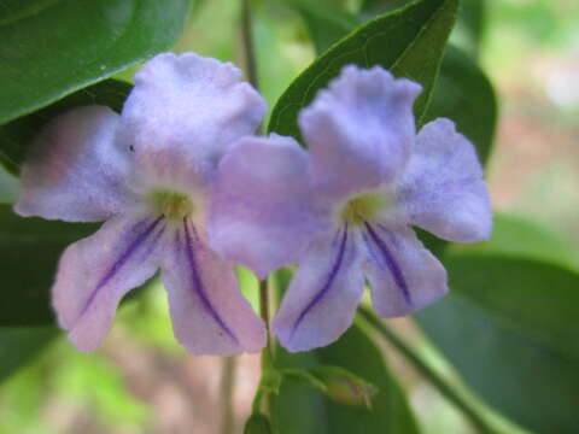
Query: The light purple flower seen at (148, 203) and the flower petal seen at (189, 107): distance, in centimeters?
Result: Close to 0.6 cm.
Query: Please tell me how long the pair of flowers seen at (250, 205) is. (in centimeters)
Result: 2.2 cm or so.
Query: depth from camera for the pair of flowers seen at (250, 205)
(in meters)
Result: 0.053 m.
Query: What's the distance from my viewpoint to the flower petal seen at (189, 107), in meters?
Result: Roughly 0.056 m.
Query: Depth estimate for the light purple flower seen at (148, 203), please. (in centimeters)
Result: Looks like 6.0 cm.
